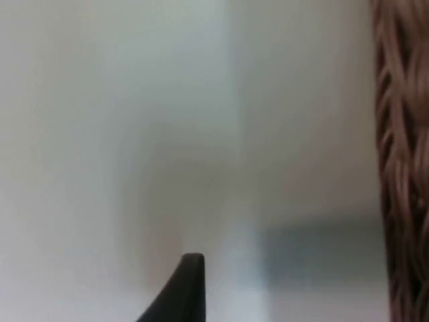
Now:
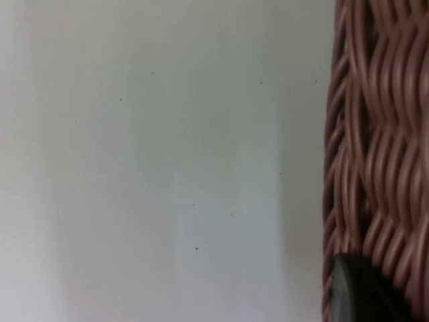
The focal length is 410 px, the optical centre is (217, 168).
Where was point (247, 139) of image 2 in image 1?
out of view
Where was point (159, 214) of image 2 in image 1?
out of view
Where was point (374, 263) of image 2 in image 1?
on the gripper
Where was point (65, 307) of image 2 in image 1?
out of view
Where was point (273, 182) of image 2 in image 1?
out of view
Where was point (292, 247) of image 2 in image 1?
out of view
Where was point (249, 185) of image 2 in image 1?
out of view
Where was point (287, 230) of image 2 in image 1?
out of view
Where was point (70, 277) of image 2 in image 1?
out of view
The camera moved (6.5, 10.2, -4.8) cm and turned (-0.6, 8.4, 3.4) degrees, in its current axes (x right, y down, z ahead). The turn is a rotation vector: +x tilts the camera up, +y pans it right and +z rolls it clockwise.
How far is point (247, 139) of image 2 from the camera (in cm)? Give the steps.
In image 1: out of view, so can't triangulate
Depth by eye: about 23.7 cm
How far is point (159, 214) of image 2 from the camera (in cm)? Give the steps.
In image 1: out of view, so can't triangulate
Depth by eye: about 22.2 cm
